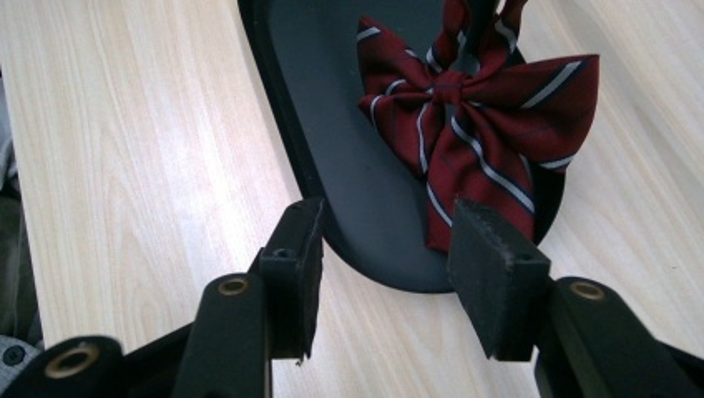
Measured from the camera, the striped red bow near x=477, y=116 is 6.9 in away.
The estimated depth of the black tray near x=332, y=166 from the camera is 9.6 in.
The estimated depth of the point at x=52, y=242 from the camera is 9.9 in.
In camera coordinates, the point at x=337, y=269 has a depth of 9.1 in.
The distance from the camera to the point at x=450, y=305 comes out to 8.8 in.
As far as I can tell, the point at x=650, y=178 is 9.0 in from the camera.
